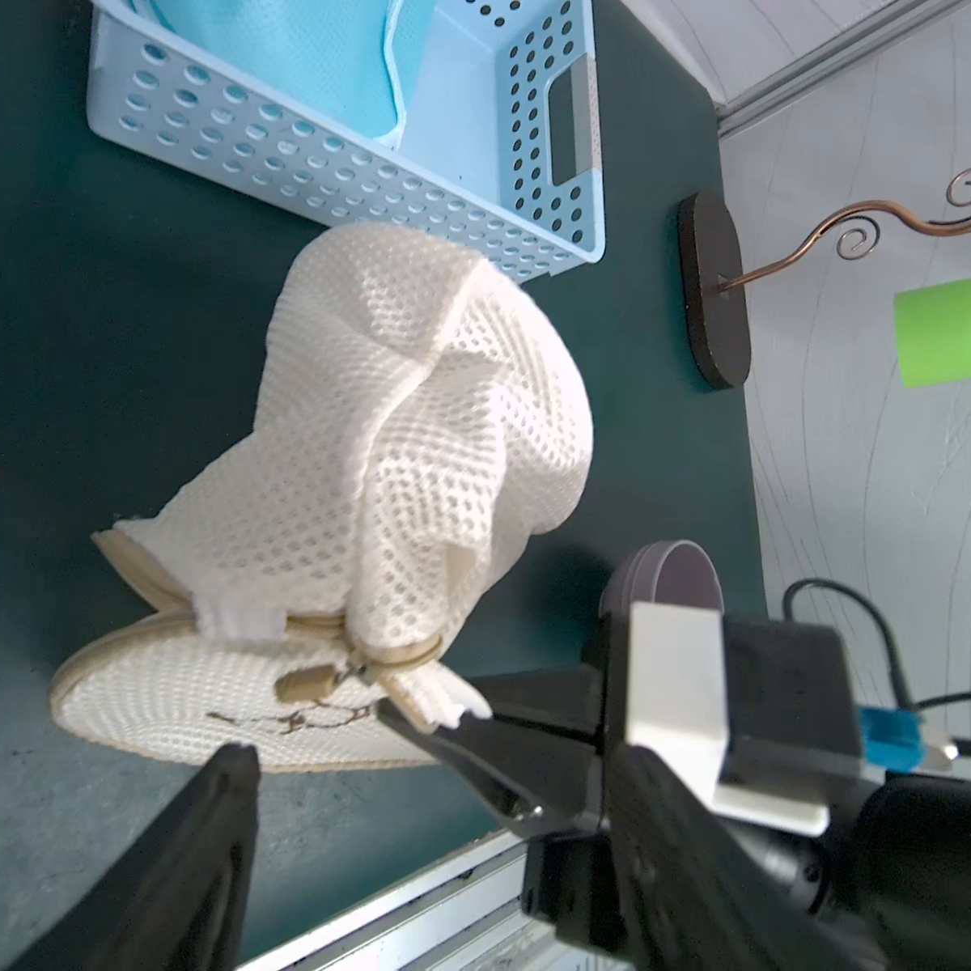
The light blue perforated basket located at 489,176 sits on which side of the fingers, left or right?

right

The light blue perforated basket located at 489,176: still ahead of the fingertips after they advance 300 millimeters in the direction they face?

yes

